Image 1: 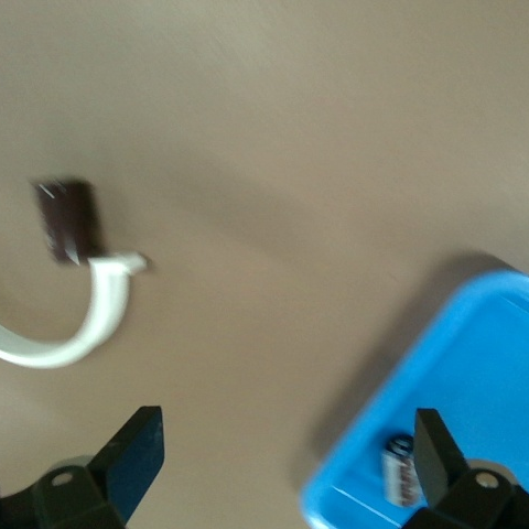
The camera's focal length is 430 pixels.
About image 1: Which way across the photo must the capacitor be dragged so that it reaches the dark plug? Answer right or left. Left
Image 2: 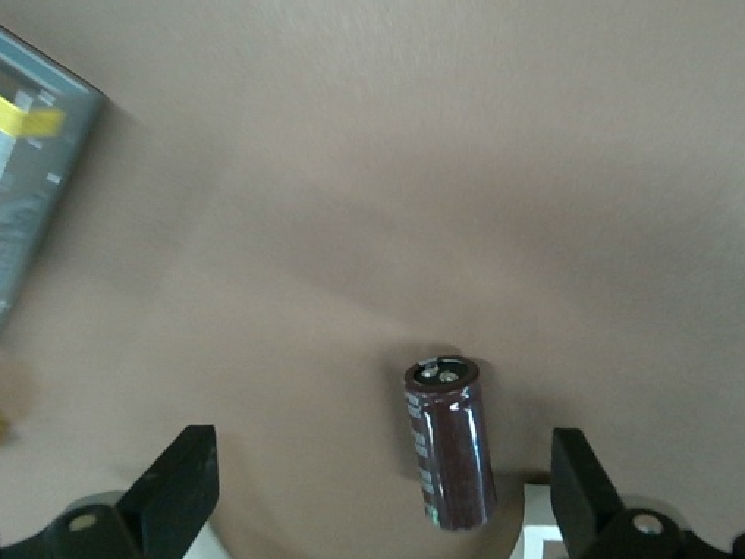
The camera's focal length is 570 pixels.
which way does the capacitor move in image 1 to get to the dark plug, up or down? Up
